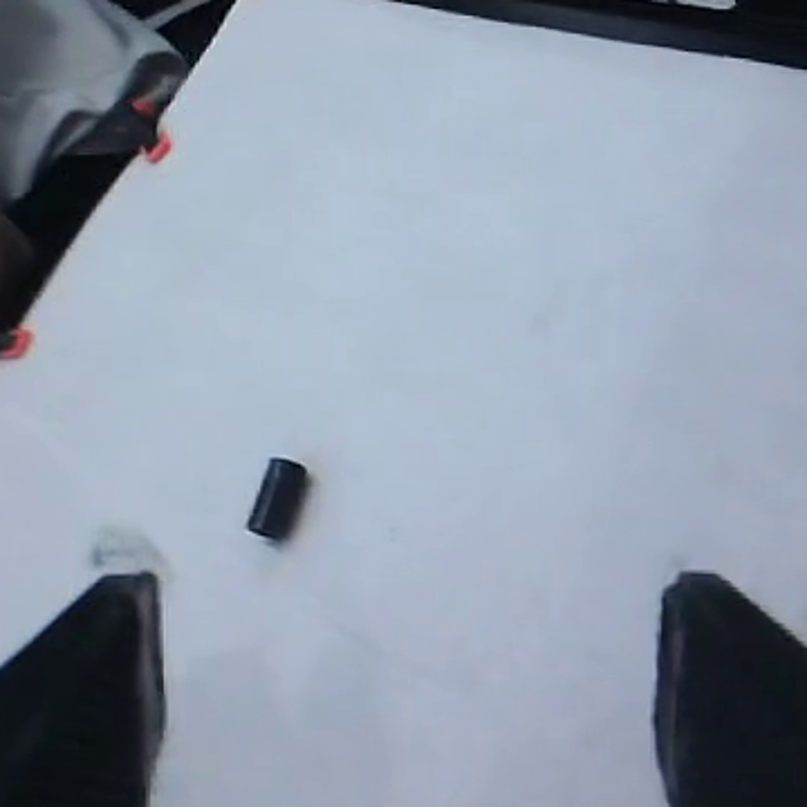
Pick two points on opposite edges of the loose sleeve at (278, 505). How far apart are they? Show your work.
Actual span: about 3.7 cm
Endpoints: (266, 539), (293, 463)
Apparent span = sqrt((293 - 266)^2 + (539 - 463)^2) = 81 px
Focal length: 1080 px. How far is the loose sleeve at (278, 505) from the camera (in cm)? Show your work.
Depth = focal length * actual span / apparent span = 1080 * 3.7 / 81 = 49.3 cm
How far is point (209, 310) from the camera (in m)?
0.596
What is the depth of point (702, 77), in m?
0.492
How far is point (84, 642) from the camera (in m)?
0.096
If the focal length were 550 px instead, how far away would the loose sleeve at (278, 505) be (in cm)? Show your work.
Depth = focal length * actual span / apparent span = 550 * 3.7 / 81 = 25.1 cm
